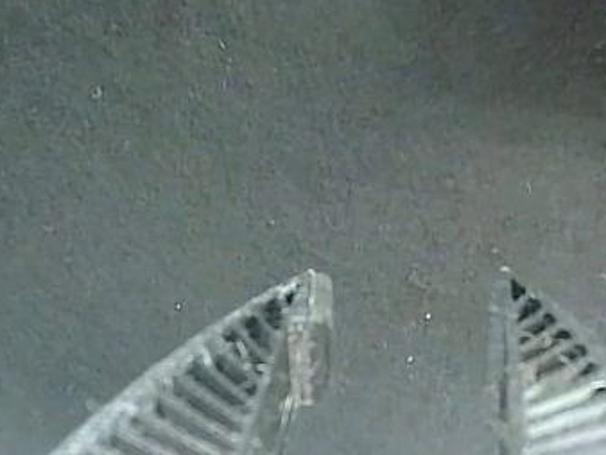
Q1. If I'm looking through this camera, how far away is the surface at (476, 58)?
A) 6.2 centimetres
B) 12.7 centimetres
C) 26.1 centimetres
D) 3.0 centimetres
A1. C)

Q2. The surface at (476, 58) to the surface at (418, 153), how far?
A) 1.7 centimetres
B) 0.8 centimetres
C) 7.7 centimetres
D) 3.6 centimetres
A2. D)

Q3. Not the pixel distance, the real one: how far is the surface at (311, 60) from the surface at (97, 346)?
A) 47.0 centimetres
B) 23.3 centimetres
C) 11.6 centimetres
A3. C)

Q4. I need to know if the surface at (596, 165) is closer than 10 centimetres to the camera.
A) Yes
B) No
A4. B)

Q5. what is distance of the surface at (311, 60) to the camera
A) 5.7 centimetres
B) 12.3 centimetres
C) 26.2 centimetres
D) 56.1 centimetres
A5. C)

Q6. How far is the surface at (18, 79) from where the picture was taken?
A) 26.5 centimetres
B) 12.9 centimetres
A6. A)

